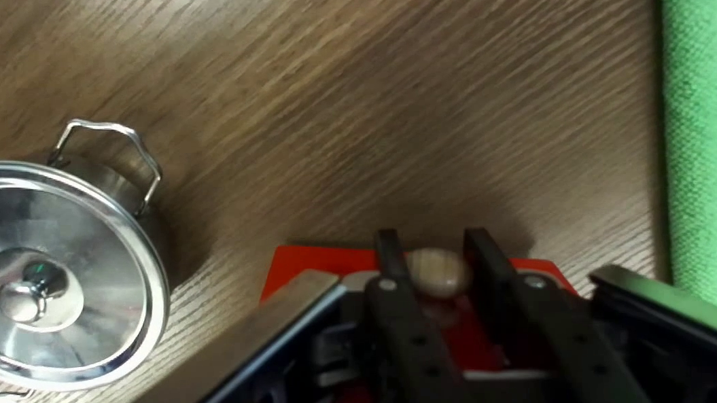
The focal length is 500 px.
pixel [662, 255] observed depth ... 8.4in.
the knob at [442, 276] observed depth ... 6.5in.
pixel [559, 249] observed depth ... 8.4in.
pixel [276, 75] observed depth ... 7.5in.
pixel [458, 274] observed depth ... 6.5in.
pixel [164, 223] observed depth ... 8.4in.
